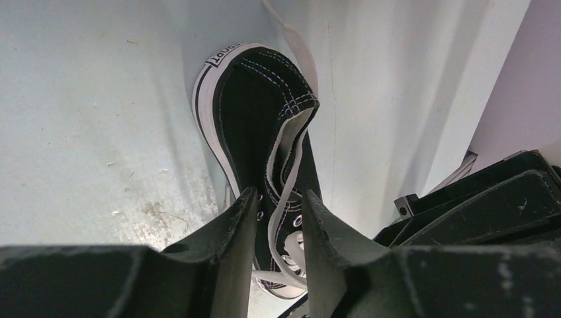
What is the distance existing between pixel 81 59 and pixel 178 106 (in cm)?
5.0

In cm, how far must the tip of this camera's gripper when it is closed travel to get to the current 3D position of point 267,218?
2.5

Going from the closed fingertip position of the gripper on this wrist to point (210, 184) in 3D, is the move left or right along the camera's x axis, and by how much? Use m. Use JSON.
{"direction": "left", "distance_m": 0.050}

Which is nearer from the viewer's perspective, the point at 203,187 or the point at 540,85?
the point at 203,187

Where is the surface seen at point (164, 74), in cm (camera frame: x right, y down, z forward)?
(-6.2, -4.5, 15.0)

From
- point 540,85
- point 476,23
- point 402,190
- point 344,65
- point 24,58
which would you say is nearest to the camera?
point 24,58

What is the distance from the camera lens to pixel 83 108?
5.25 inches

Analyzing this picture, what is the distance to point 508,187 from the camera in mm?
137

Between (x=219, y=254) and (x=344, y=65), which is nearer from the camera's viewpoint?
(x=219, y=254)

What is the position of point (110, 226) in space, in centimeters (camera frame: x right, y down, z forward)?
(-10.4, 4.1, 17.0)

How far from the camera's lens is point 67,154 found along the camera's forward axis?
0.453 ft

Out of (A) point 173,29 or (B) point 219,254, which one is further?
(A) point 173,29

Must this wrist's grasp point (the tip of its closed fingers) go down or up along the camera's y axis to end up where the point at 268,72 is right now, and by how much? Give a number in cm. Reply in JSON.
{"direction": "up", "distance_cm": 5.8}

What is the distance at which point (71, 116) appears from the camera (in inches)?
5.19

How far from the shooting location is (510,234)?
0.442 feet

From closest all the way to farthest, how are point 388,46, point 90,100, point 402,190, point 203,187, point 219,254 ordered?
point 219,254, point 90,100, point 203,187, point 388,46, point 402,190

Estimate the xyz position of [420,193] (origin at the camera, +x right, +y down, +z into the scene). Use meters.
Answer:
(0.262, 0.065, 0.538)

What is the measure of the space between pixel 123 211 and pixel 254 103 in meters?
0.106

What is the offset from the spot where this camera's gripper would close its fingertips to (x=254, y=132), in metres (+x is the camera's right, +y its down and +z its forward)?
(-0.012, -0.031, -0.002)

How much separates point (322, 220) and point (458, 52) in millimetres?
380

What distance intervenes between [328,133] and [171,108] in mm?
150

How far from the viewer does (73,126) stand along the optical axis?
13.4 cm

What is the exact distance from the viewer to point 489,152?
643mm

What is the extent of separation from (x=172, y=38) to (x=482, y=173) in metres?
0.184

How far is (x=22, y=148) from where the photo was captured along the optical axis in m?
0.126

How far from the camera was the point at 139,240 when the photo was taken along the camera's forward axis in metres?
0.188

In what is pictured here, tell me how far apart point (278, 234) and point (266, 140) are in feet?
0.214
